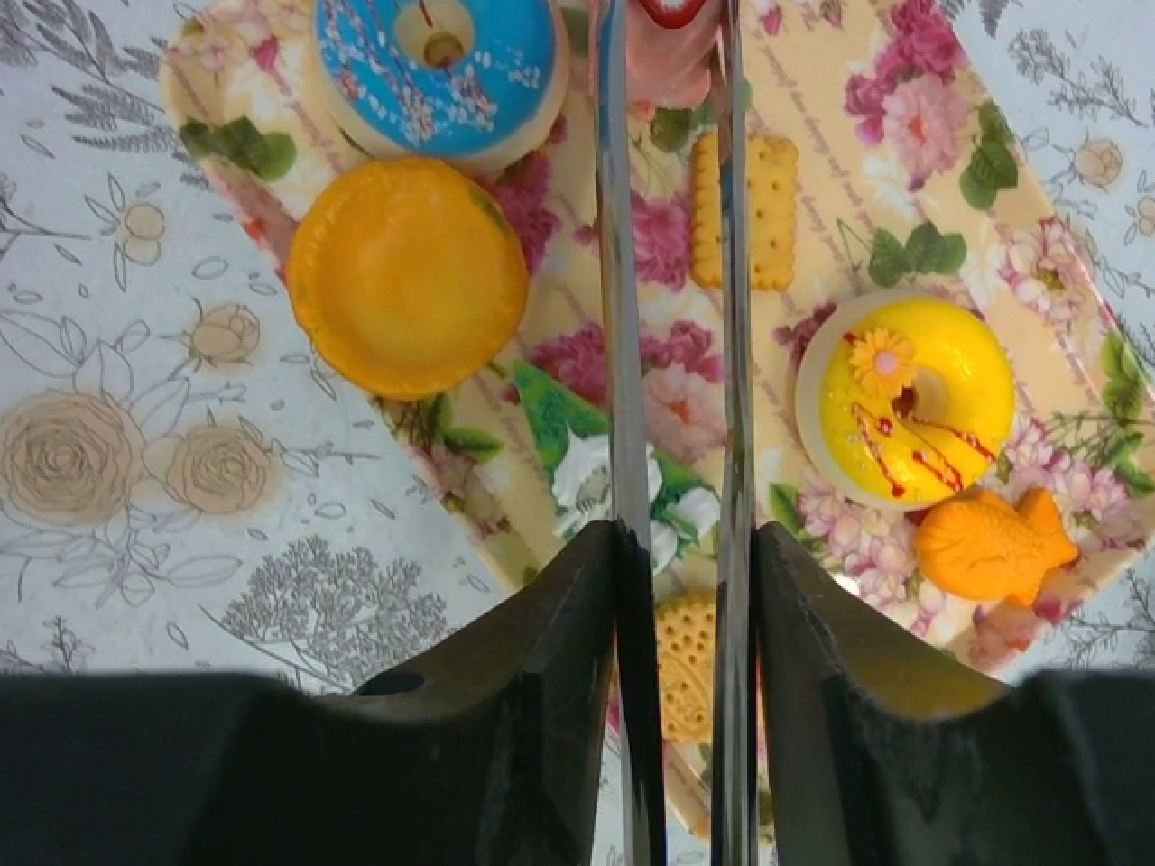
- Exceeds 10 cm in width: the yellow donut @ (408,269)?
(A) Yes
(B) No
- (B)
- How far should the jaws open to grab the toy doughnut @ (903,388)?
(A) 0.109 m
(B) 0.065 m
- (B)
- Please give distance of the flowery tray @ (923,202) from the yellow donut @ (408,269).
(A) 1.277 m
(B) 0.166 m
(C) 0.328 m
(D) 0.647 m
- (B)
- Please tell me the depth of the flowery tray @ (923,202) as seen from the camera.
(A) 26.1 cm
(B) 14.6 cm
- (A)
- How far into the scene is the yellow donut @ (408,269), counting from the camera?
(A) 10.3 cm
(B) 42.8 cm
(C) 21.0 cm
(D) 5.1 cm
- (C)
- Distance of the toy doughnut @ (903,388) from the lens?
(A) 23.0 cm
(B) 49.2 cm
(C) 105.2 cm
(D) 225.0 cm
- (A)
